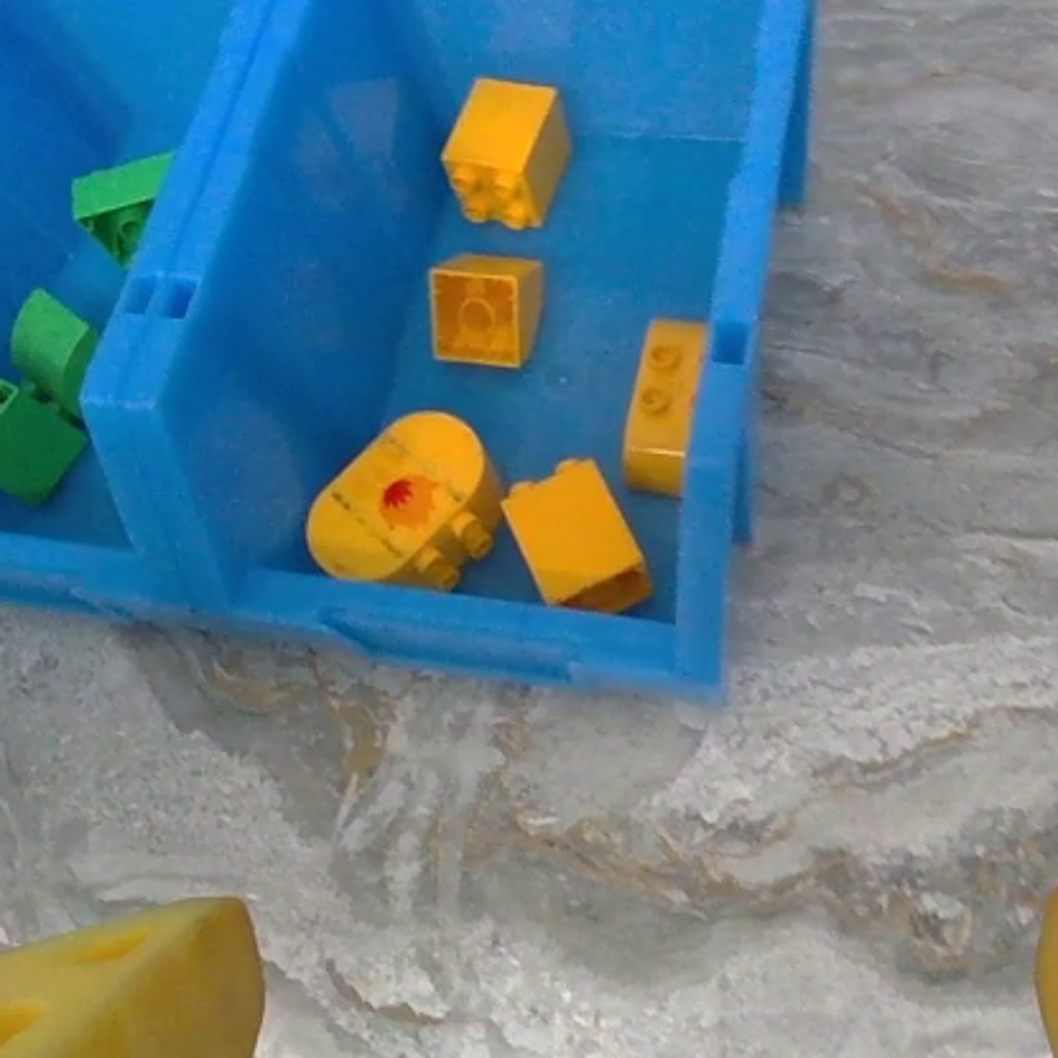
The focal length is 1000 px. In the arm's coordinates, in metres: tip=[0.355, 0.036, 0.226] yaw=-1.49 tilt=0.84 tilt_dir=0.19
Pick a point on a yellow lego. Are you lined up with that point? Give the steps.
Yellow lego: pixel (574, 539)
Spot straight below the gripper: (737, 965)
Error right in the picture ≈ -0.041 m
Error up in the picture ≈ 0.119 m
Picture right, in the arm's axes = (cos(yaw), sin(yaw)) = (cos(-1.49), sin(-1.49)) = (0.081, -0.997)
Picture up, in the arm's axes = (-sin(yaw), cos(yaw)) = (0.997, 0.081)
Move = error right × picture right + error up × picture up = -0.041 × (0.081, -0.997) + 0.119 × (0.997, 0.081) = (0.115, 0.051) m
New position = tip + move = (0.355, 0.036) + (0.115, 0.051) = (0.470, 0.087) m
Distance to move = √(0.115² + 0.051²) = 0.126 m
Lined up (within 0.02 m)? 0.126 ≥ 0.02, so no
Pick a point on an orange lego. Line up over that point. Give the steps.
Orange lego: pixel (411, 511)
Spot straight below the gripper: (737, 965)
Error right in the picture ≈ -0.093 m
Error up in the picture ≈ 0.133 m
Picture right, in the arm's axes = (cos(yaw), sin(yaw)) = (cos(-1.49), sin(-1.49)) = (0.081, -0.997)
Picture up, in the arm's axes = (-sin(yaw), cos(yaw)) = (0.997, 0.081)
Move = error right × picture right + error up × picture up = -0.093 × (0.081, -0.997) + 0.133 × (0.997, 0.081) = (0.125, 0.103) m
New position = tip + move = (0.355, 0.036) + (0.125, 0.103) = (0.480, 0.139) m
Distance to move = √(0.125² + 0.103²) = 0.162 m
Lined up to begin with (within 0.02 m)? 0.162 ≥ 0.02, so no
